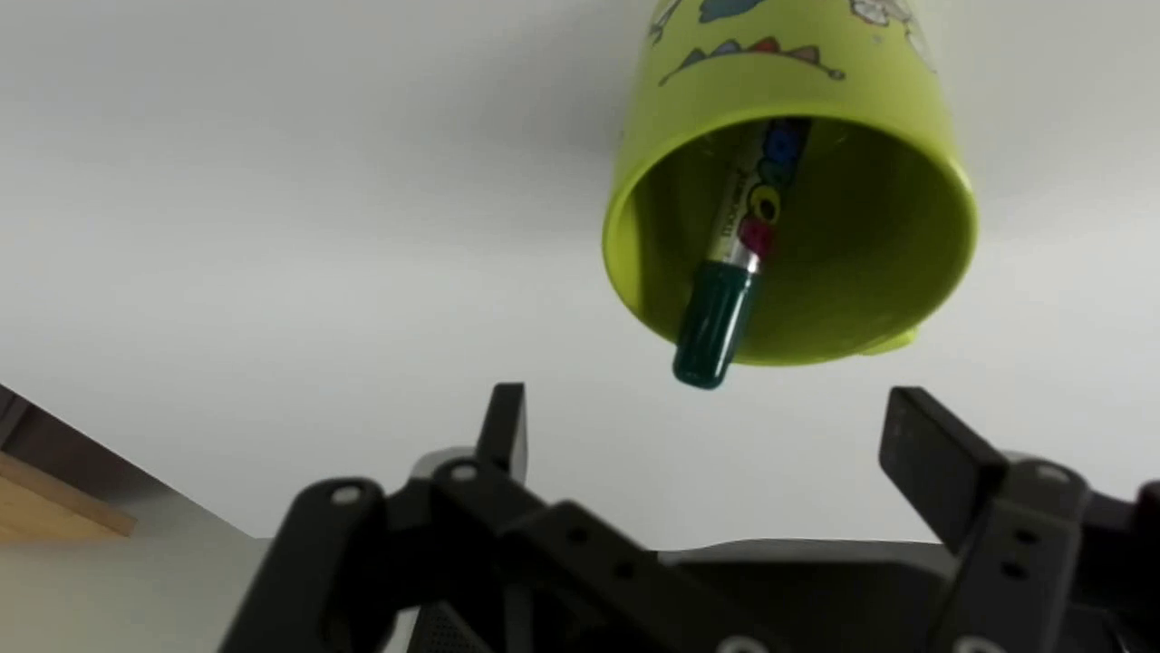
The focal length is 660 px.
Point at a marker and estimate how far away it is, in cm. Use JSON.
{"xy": [767, 160], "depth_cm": 19.3}
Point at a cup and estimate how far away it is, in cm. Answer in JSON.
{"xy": [747, 60], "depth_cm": 15.7}
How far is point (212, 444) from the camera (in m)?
0.55
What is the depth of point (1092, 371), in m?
0.32
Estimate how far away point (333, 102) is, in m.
0.26
